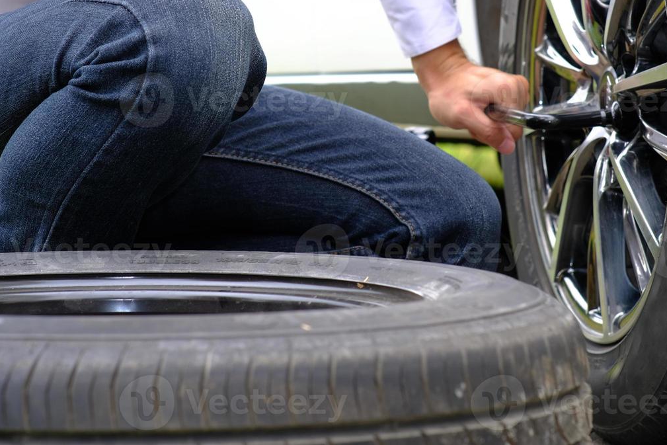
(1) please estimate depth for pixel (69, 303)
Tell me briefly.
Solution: Roughly 1.10 m.
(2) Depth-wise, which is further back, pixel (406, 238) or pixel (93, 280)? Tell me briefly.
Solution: I'd go with pixel (406, 238).
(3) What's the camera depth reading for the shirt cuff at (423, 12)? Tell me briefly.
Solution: The camera is 1.43 m from the shirt cuff at (423, 12).
